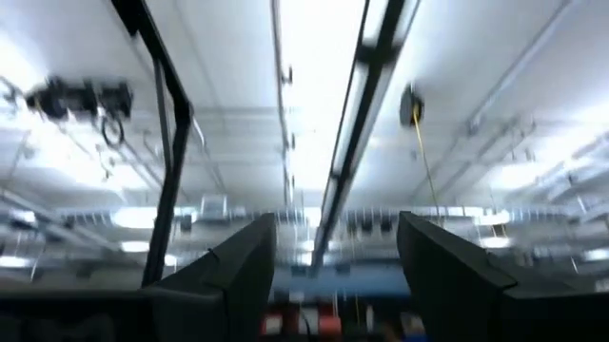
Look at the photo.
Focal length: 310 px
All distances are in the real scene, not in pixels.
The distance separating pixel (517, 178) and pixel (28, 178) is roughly 6.00 metres.
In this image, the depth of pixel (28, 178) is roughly 3.61 metres.
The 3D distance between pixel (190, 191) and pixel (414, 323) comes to 3.73 metres.
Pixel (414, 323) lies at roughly 4.51 metres from the camera.
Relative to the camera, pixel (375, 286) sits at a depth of 5.14 metres.
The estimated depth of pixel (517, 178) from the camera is 3.91 metres.
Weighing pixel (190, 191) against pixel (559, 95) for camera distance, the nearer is pixel (559, 95).
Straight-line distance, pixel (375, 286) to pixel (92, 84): 4.73 metres.
